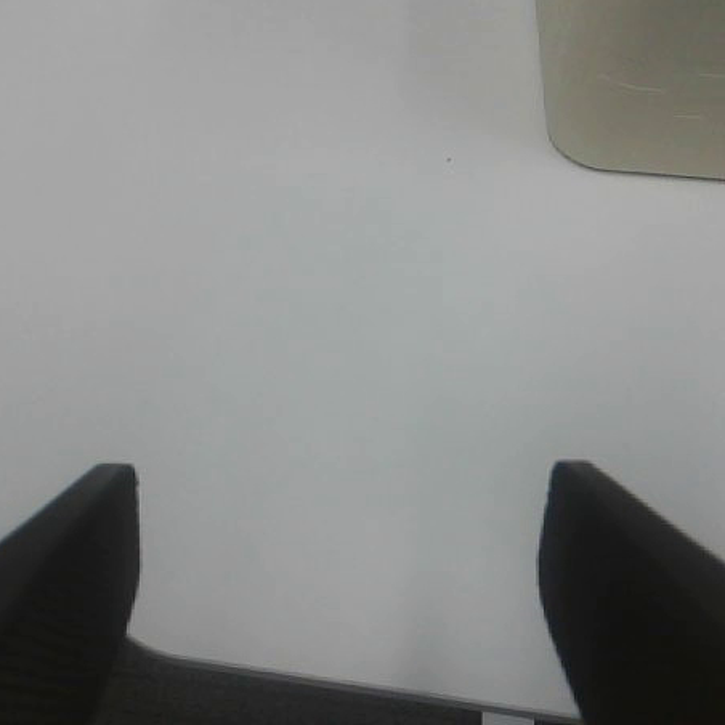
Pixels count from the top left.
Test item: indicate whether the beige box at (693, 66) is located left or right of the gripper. Right
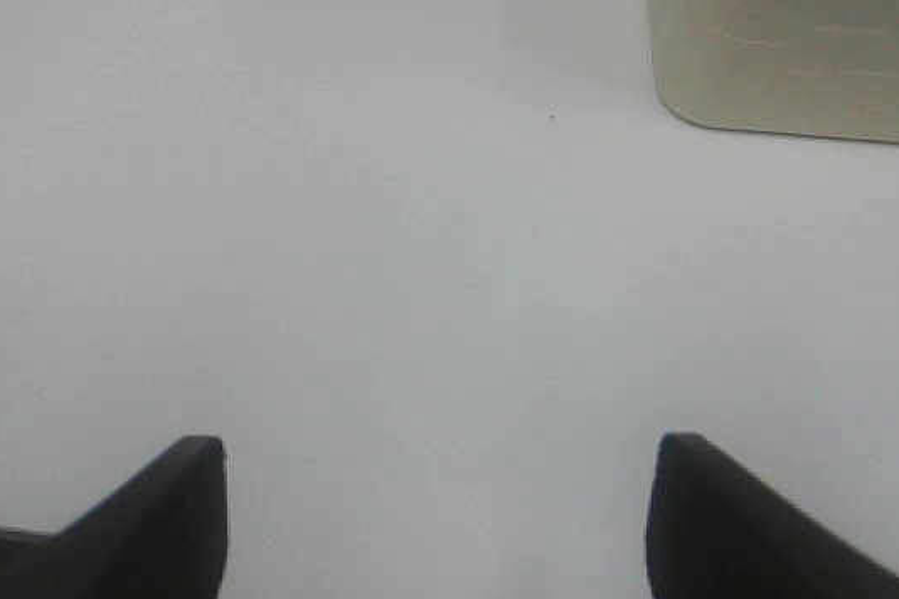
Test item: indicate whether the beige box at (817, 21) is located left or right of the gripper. Right
